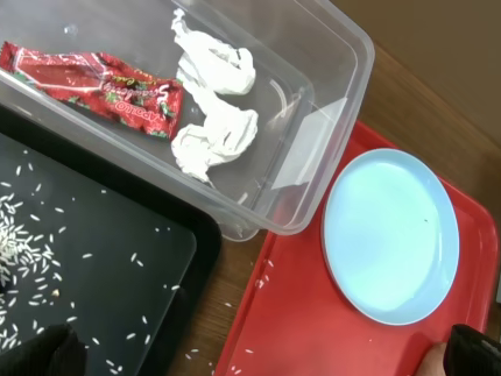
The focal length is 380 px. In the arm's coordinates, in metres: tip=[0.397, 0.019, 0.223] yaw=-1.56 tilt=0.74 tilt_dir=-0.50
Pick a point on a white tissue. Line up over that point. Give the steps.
White tissue: pixel (219, 64)
Spot straight below the gripper: (145, 297)
Offset right in the image ~ 0.044 m
Offset up in the image ~ 0.196 m
Image right, in the arm's axes = (cos(yaw), sin(yaw)) = (cos(-1.56), sin(-1.56)) = (0.011, -1.000)
Image up, in the arm's axes = (-sin(yaw), cos(yaw)) = (1.000, 0.011)
Move = offset right * image right + offset up * image up = 0.044 * (0.011, -1.000) + 0.196 * (1.000, 0.011) = (0.196, -0.042) m
New position = tip + move = (0.397, 0.019) + (0.196, -0.042) = (0.593, -0.023) m
Length of the move = sqrt(0.196**2 + (-0.042)**2) = 0.200 m
Already lined up (within 0.02 m)? 0.200 >= 0.02, so no
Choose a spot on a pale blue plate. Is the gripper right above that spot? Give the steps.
Pale blue plate: pixel (389, 217)
Spot straight below the gripper: (145, 297)
Offset right in the image ~ 0.255 m
Offset up in the image ~ 0.085 m
Image right, in the arm's axes = (cos(yaw), sin(yaw)) = (cos(-1.56), sin(-1.56)) = (0.011, -1.000)
Image up, in the arm's axes = (-sin(yaw), cos(yaw)) = (1.000, 0.011)
Move = offset right * image right + offset up * image up = 0.255 * (0.011, -1.000) + 0.085 * (1.000, 0.011) = (0.088, -0.254) m
New position = tip + move = (0.397, 0.019) + (0.088, -0.254) = (0.485, -0.235) m
Length of the move = sqrt(0.088**2 + (-0.254)**2) = 0.269 m
Lined up (within 0.02 m)? 0.269 >= 0.02, so no
